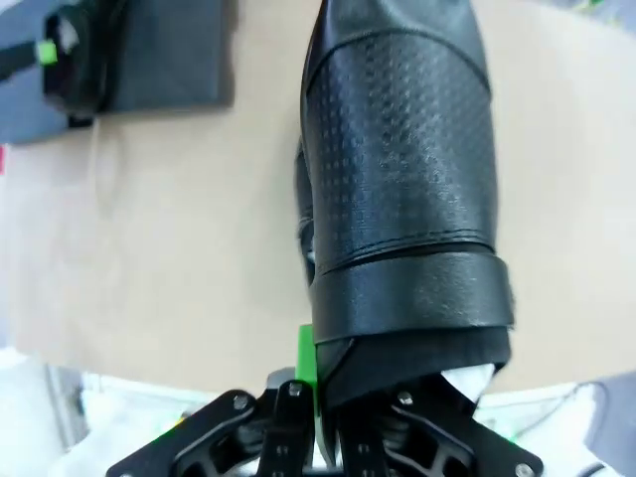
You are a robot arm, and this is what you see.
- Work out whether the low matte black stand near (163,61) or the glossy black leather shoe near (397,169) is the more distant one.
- I think the low matte black stand.
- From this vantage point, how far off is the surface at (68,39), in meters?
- It's about 0.280 m away.
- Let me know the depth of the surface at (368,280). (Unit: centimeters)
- 9.6 cm from the camera.
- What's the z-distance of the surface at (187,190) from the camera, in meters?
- I'd say 0.445 m.
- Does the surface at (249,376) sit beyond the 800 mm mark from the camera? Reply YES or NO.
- NO
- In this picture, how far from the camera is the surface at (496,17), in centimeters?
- The depth is 40.9 cm.
